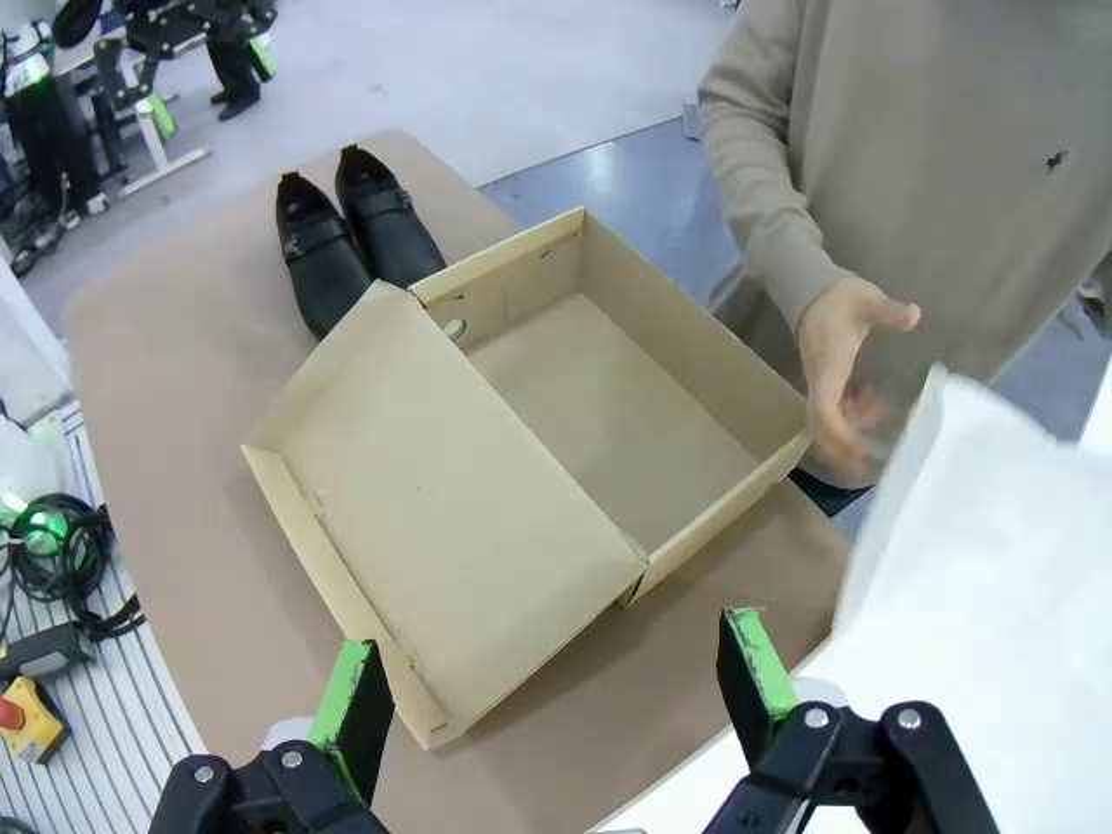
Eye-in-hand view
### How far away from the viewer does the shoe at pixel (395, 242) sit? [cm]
~67.9 cm

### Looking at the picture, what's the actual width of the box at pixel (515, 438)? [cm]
~42.2 cm

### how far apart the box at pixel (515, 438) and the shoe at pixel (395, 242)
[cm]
~33.8 cm

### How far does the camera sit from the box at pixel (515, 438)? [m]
~0.474 m

